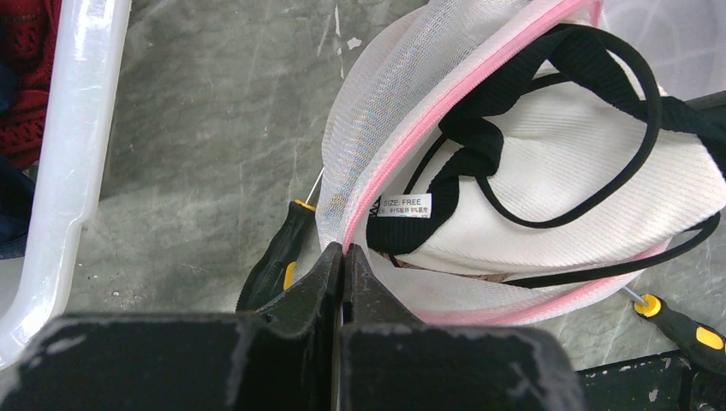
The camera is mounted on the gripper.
distance to the surface at (576, 338) minus distance to the surface at (450, 260)	0.12 m
line length the surface at (352, 216) to the surface at (551, 323)	0.23 m
the surface at (619, 301) distance from lens	0.29 m
